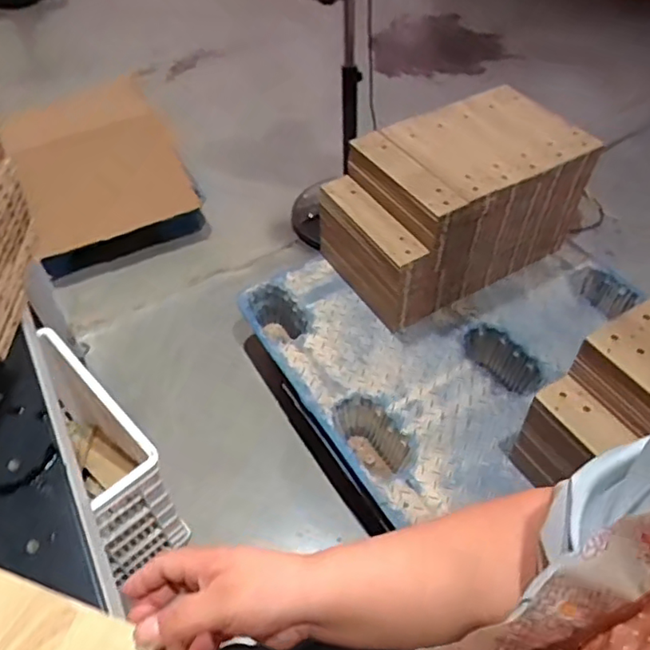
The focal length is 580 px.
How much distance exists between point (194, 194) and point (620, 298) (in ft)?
4.509

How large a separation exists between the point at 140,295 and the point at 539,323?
129.6 centimetres

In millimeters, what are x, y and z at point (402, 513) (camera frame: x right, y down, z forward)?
(167, 402, 1240)

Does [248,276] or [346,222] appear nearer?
[346,222]

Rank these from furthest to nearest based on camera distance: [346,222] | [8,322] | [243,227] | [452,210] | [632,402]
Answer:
[243,227] → [346,222] → [452,210] → [632,402] → [8,322]

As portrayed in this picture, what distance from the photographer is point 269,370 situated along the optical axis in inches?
60.96

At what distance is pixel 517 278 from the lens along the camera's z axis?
5.553 ft

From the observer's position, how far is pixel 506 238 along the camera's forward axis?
154.6 cm

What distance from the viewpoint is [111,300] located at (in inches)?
77.26

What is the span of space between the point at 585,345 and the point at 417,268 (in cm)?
44.2

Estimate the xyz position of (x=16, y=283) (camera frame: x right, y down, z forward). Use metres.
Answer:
(-0.333, -0.044, 0.626)

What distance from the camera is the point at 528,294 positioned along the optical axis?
5.352 ft

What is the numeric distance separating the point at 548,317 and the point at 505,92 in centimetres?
61.1

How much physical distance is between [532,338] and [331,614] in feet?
4.116

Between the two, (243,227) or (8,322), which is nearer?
(8,322)

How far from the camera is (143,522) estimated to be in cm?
121.6

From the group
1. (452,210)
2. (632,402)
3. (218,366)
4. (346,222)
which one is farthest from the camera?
(218,366)

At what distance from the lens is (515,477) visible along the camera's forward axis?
128.1 cm

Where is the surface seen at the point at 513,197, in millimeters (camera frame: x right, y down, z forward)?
(458, -309, 1406)

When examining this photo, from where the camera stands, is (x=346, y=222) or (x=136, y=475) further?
(x=346, y=222)

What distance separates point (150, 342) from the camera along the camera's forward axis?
177.5 centimetres

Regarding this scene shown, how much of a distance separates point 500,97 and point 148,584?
147.2 cm

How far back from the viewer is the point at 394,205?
4.571 feet
